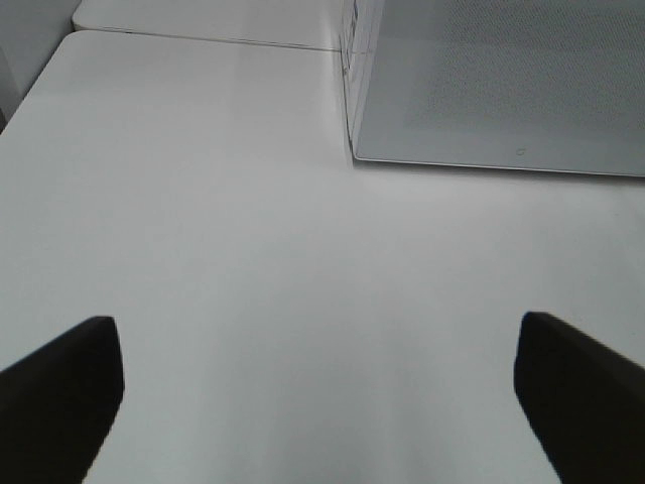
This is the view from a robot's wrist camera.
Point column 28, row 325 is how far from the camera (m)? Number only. 0.368
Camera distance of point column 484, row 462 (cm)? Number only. 32.9
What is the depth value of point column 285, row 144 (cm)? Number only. 53.8
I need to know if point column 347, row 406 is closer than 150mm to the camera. No
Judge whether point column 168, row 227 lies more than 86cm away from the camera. No
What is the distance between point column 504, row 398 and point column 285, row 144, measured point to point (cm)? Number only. 32.3
